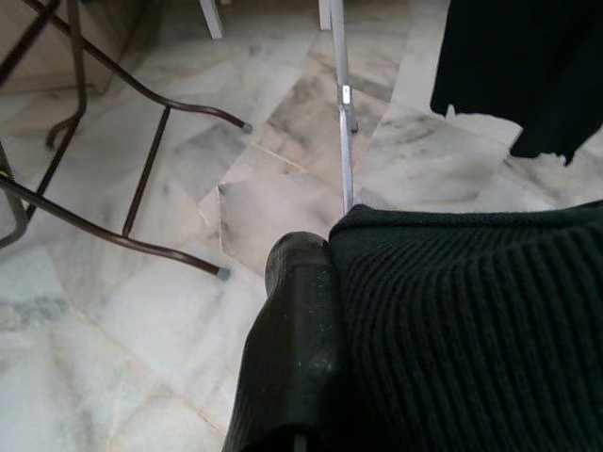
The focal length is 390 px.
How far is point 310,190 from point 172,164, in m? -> 0.397 metres
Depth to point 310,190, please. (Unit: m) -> 0.952 metres
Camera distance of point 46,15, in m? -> 0.682 metres
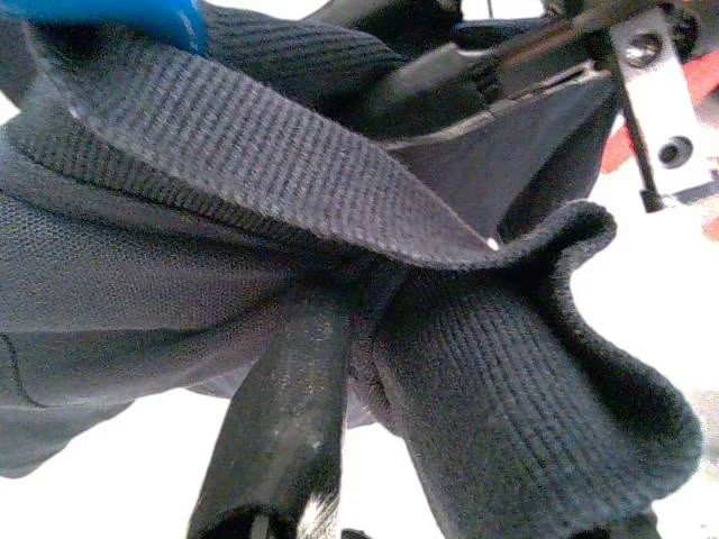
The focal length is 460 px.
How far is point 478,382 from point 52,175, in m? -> 0.078 metres
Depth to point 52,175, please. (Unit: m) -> 0.076 metres
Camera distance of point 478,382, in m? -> 0.067 metres
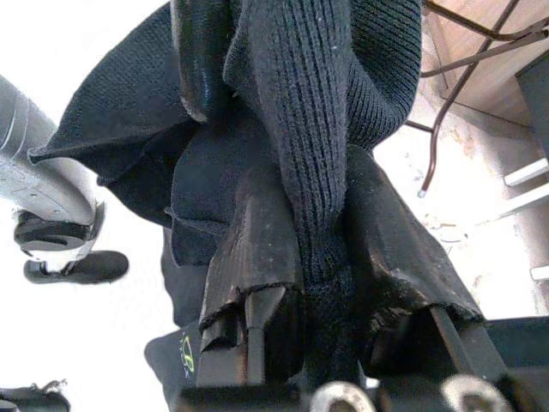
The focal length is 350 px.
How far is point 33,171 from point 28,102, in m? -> 0.055 metres
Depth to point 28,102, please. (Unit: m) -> 0.275 metres
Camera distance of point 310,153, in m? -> 0.062 metres
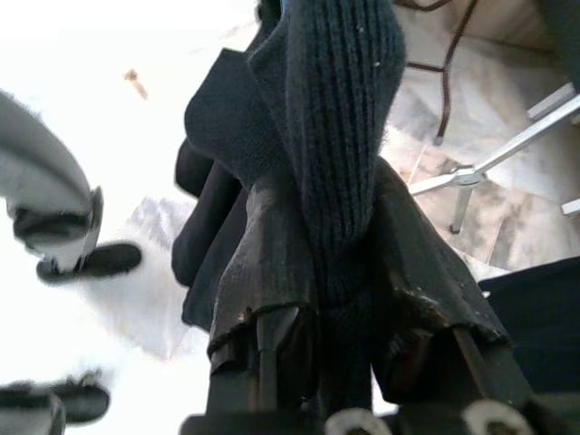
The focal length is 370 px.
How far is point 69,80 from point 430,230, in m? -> 1.068 metres
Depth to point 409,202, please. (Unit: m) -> 0.068 metres
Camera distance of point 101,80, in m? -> 0.921 metres
